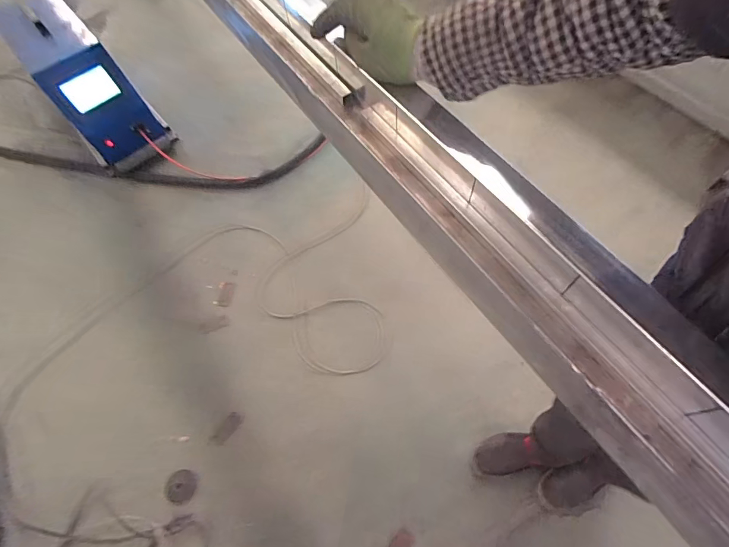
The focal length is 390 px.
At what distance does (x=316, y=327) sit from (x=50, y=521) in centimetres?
85.1

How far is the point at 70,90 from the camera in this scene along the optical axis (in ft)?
4.356

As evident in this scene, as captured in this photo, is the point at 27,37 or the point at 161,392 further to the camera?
the point at 27,37

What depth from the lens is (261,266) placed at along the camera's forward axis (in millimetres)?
1378

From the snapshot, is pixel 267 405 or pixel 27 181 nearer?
pixel 267 405

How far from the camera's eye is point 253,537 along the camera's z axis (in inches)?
40.45

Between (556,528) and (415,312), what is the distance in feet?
2.302

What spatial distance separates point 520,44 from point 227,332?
115.9 centimetres

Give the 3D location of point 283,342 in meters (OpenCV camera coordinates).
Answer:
(-0.258, 0.221, 1.259)

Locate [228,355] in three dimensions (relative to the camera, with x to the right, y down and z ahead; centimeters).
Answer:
(-42.9, 26.1, 124.8)

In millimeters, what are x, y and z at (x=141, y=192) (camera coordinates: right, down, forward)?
(-861, -311, 1541)

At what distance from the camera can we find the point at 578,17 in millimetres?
330

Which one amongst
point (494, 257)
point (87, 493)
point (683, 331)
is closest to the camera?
point (683, 331)

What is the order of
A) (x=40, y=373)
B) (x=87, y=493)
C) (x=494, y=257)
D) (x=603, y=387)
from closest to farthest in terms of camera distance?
(x=603, y=387)
(x=494, y=257)
(x=87, y=493)
(x=40, y=373)

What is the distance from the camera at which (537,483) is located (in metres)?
1.022

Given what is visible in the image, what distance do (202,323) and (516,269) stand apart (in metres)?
1.138

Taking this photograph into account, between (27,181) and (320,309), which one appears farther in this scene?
(27,181)

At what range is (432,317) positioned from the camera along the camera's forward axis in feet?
4.233

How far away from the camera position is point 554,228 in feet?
1.196

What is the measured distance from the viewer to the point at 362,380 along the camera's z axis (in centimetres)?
121.5

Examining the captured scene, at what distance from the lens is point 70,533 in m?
1.025

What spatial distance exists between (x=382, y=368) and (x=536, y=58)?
998 millimetres

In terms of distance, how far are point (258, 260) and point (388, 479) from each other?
0.817m
